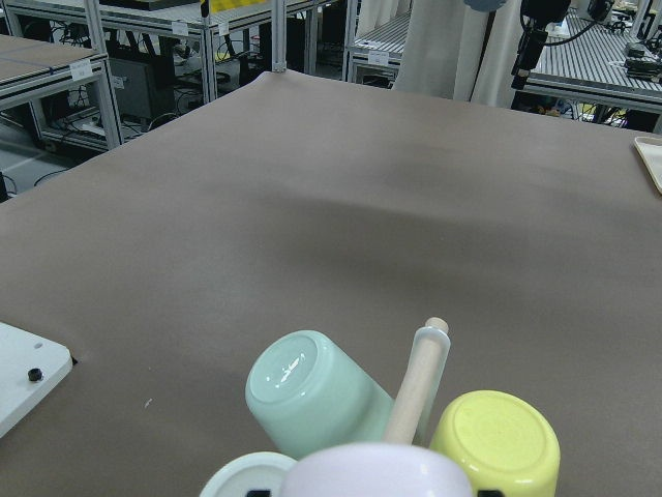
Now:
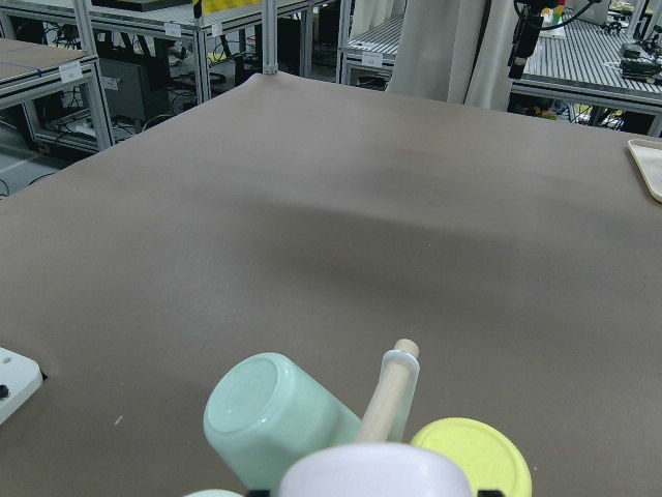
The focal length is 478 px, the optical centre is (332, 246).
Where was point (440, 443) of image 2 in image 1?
[472, 413]
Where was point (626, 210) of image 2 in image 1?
[634, 206]
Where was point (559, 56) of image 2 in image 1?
[563, 55]
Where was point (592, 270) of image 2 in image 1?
[601, 263]
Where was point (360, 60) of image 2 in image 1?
[366, 59]
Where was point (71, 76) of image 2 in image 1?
[82, 74]
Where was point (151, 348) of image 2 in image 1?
[176, 335]
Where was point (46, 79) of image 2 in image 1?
[56, 77]
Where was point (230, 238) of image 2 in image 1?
[247, 231]
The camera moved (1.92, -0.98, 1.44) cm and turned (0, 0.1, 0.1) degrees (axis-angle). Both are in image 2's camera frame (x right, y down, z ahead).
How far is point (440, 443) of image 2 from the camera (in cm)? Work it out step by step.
Same point in image 1: (472, 413)
Lens distortion: small
Corrected for the turn = (472, 413) rotated by (0, -0.1, -0.1) degrees = (471, 413)
Parallax in x = 471 - 440 = 31 px
Pixels from centre = 471 - 332 = 139 px
Depth = (focal length * move right - pixels from centre * move ahead) / parallax = (478 * 1.92 - 139 * 1.44) / 31 = (917.76 - 200.16) / 31 = 717.6 / 31 = 23.1 cm
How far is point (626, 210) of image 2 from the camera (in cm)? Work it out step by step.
Same point in image 1: (634, 206)
Lens distortion: small
Corrected for the turn = (634, 206) rotated by (0, -0.1, -0.1) degrees = (633, 206)
Parallax in x = 633 - 626 = 7 px, too small to triangulate
Depth by eye ≈ 79.0 cm
